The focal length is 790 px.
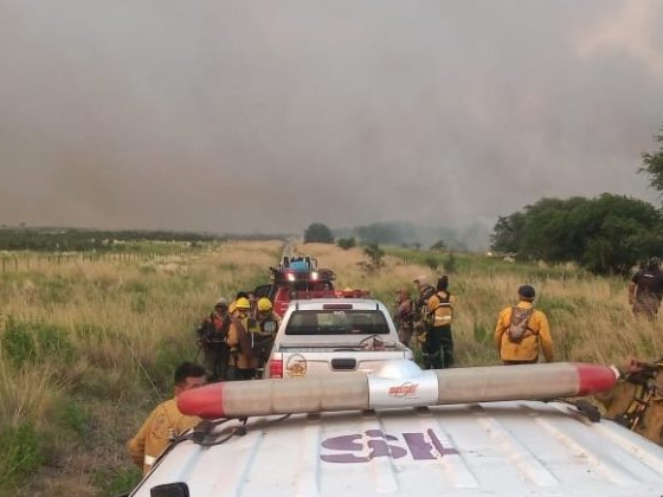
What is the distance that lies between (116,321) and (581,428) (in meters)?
12.6

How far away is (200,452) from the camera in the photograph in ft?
8.67

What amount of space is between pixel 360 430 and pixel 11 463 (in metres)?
5.21

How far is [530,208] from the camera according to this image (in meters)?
73.1

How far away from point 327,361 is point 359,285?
23.0 m

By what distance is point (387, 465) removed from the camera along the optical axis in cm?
218

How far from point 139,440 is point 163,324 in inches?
423

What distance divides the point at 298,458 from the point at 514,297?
19732 mm

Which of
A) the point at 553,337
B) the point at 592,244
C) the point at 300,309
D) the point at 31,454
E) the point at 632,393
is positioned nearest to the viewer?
the point at 632,393

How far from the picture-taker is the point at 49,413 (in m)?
8.62

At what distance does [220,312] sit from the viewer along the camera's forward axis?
1133cm

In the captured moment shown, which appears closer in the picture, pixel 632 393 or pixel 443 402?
pixel 443 402

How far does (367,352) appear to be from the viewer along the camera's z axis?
7707 mm

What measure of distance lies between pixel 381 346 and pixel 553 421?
19.3ft

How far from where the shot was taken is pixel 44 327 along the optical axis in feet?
39.4

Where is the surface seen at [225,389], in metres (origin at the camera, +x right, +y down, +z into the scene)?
(-0.36, 0.48, 2.68)

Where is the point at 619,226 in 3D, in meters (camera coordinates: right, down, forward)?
(13.46, -1.02, 36.31)

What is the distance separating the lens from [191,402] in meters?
2.73

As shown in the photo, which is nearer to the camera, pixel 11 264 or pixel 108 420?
pixel 108 420

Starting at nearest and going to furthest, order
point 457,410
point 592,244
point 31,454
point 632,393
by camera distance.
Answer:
1. point 457,410
2. point 632,393
3. point 31,454
4. point 592,244

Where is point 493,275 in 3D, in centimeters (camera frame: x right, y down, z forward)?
(674, 111, 3269)

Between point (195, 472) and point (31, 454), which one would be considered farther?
point (31, 454)

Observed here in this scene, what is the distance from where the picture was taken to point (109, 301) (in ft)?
59.7
